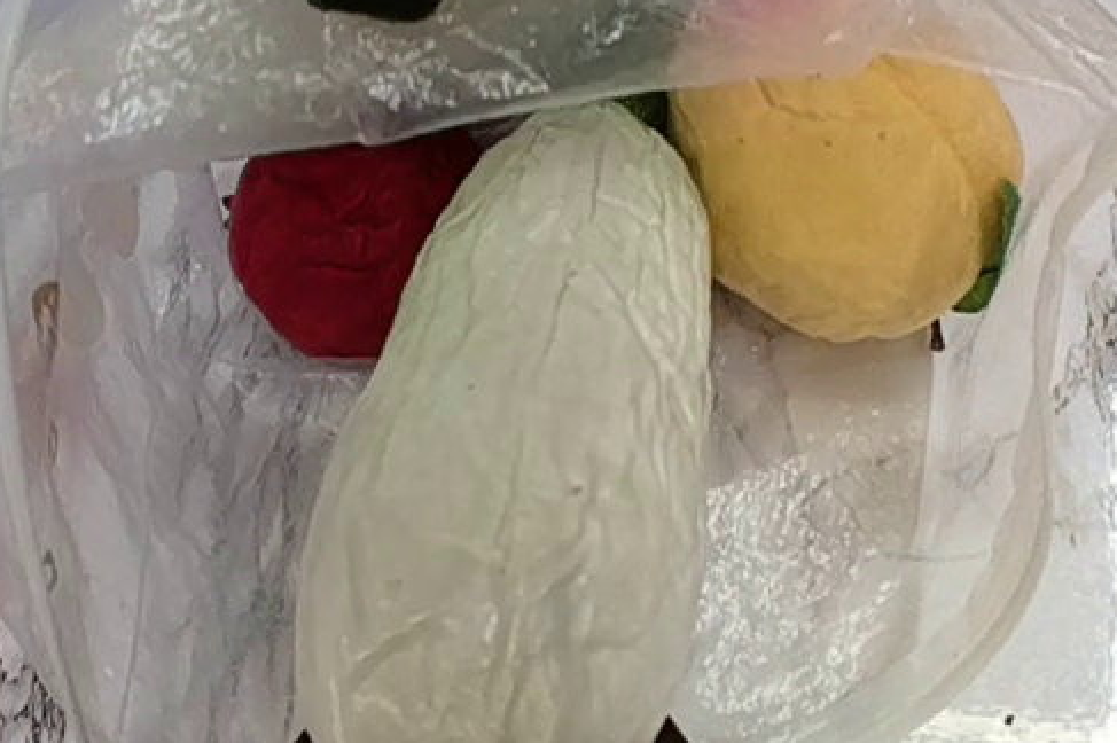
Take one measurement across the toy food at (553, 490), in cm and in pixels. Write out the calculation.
Physical size ≈ 4.6 cm
Opposite edges: (329, 467), (701, 506)
Size in the image = √((701 − 329)² + (506 − 467)²) = 374 px
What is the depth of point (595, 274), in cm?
10.3
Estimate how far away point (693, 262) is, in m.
0.118
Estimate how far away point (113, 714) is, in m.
0.200
